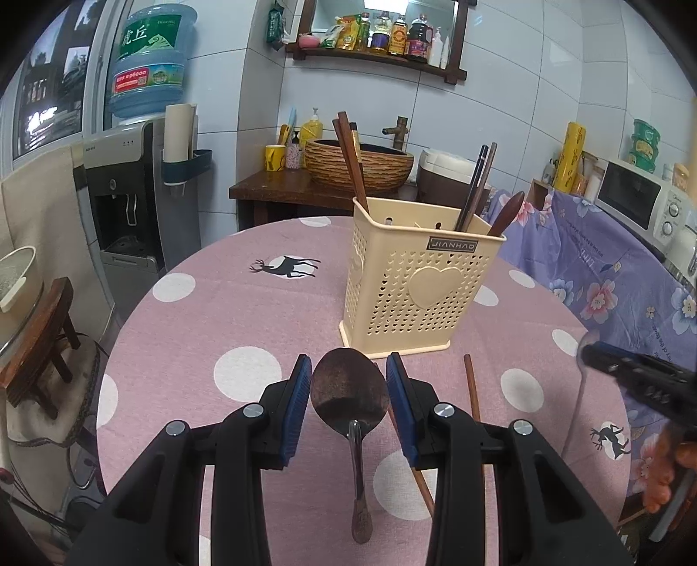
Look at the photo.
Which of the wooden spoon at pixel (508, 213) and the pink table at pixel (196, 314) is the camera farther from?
The pink table
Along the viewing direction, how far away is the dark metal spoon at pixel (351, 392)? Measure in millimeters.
About 105 millimeters
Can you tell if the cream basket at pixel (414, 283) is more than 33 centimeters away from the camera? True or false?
False
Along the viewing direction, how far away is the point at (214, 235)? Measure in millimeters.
About 912 millimeters
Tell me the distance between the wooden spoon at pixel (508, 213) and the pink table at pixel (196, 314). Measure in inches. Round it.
About 14 inches
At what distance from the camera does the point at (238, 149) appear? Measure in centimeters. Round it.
About 74 centimeters
